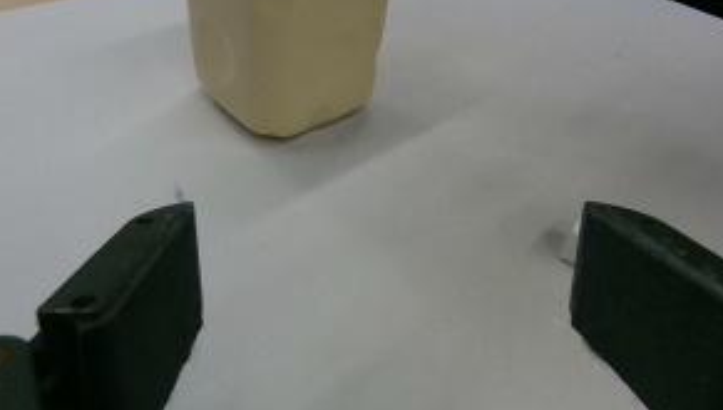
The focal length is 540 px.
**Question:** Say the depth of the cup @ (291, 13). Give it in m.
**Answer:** The depth is 0.230 m.

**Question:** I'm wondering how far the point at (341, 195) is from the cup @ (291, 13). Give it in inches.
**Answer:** Estimated: 3.4 in.

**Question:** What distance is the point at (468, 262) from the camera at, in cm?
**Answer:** Roughly 24.2 cm.

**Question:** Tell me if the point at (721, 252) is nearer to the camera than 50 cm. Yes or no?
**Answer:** Yes

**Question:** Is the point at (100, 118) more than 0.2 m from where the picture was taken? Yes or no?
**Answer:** Yes

